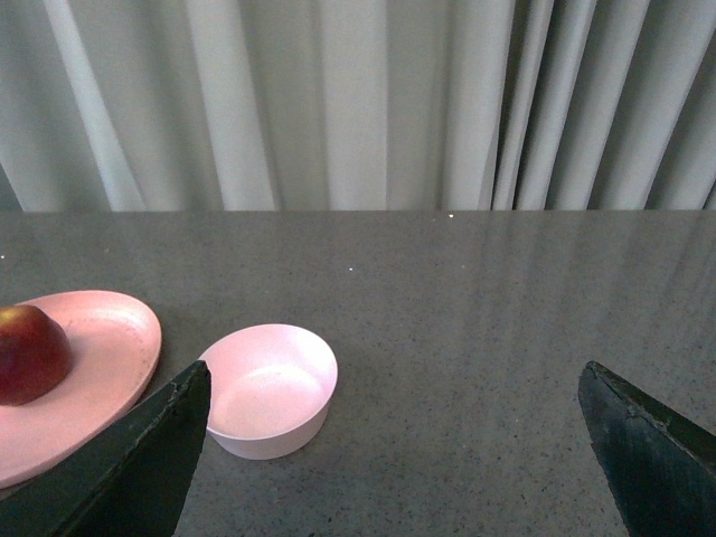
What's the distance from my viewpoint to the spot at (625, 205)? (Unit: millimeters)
Around 703 mm.
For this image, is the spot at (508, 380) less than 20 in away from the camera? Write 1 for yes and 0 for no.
1
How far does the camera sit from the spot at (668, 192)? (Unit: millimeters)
Around 702 mm.
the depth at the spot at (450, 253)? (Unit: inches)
Around 24.1 in.
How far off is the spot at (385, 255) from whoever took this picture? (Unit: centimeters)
Around 61.0 cm.
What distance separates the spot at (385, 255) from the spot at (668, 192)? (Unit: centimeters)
Around 47.7 cm.
